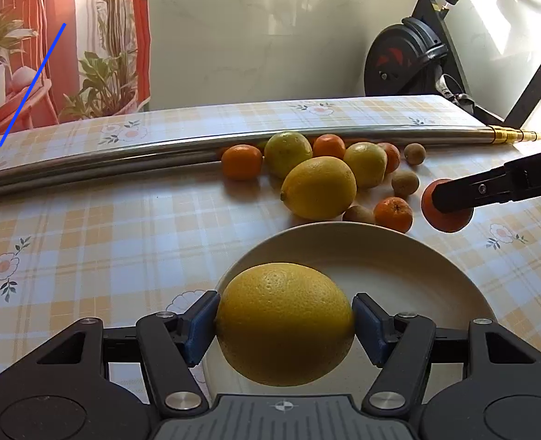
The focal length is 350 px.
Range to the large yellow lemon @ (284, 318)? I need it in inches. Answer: 4.6 in.
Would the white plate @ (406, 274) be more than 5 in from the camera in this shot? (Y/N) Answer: Y.
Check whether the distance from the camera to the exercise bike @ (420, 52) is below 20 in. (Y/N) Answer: N.
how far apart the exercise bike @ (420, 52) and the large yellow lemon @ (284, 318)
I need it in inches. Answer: 51.1 in.
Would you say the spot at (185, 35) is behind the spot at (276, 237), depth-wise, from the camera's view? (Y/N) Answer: Y.
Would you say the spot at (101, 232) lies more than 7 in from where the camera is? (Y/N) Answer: Y.
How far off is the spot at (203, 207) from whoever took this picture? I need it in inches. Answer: 12.2 in.
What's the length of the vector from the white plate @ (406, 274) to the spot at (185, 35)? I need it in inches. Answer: 51.4 in.
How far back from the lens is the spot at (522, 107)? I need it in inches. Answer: 29.6 in.
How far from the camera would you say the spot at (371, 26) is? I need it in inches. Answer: 55.8 in.
